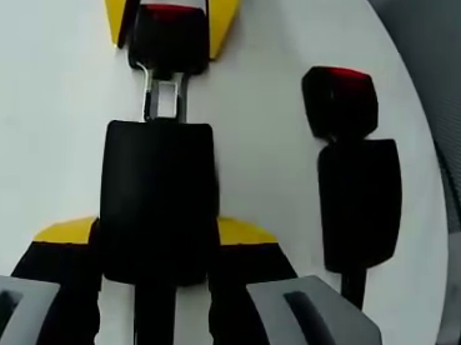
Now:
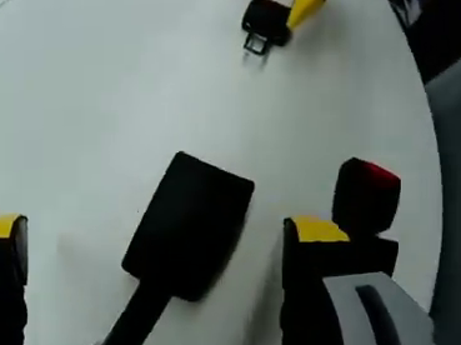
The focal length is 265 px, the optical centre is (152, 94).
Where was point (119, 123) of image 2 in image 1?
[49, 113]
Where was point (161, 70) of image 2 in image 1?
[79, 43]
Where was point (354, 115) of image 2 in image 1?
[299, 30]
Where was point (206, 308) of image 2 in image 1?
hidden
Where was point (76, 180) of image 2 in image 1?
[26, 193]
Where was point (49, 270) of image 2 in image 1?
hidden
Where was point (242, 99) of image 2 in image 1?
hidden
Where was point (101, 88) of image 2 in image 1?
[21, 83]
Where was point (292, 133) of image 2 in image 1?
[241, 64]
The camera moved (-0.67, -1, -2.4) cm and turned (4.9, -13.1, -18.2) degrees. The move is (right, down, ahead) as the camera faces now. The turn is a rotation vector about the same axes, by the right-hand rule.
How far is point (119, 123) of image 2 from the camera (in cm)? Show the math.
In image 1: (49, 113)
Lens distortion: too large to triangulate
Depth by eye ~ 19.5 cm
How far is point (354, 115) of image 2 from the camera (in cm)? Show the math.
In image 1: (299, 30)
Lens distortion: too large to triangulate
Depth by eye ~ 19.1 cm
